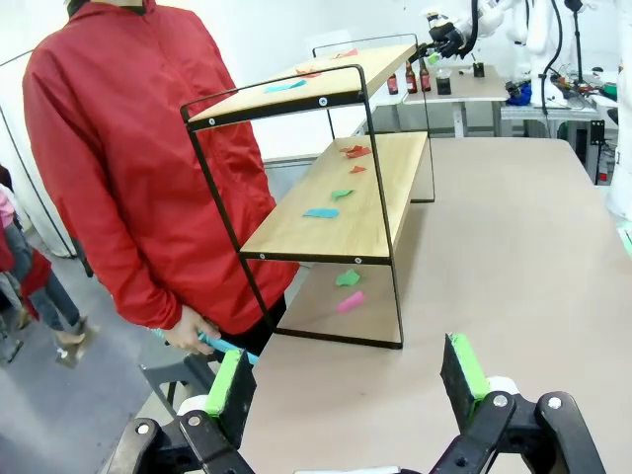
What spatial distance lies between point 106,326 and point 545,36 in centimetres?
322.0

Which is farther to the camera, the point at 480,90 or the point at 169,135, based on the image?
the point at 480,90

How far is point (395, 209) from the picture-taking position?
1.490 feet

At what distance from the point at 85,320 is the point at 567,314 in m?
2.783

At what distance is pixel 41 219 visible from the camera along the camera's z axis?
280.0 centimetres

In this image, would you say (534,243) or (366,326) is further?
(534,243)

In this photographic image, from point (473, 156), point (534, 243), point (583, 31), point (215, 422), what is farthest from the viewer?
point (583, 31)

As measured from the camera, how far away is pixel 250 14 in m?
2.451

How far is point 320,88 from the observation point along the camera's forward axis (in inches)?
12.53

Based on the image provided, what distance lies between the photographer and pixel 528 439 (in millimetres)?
80

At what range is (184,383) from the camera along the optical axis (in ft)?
4.875

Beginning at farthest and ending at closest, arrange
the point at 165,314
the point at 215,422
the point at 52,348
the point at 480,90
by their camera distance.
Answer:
the point at 52,348, the point at 480,90, the point at 165,314, the point at 215,422

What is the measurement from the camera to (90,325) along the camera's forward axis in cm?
214.0

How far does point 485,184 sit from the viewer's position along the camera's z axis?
2.531 feet

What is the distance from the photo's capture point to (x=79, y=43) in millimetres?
437

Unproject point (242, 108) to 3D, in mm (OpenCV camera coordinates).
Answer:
(-77, -134, 333)

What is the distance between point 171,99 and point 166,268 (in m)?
0.312

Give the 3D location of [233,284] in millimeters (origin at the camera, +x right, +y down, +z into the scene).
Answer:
(-176, 84, 709)

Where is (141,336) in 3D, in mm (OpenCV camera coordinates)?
(-1086, 564, 1946)

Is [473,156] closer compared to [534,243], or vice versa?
[534,243]

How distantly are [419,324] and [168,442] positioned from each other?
0.454 meters

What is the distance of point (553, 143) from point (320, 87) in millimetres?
896

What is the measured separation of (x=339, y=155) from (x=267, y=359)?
0.382 meters
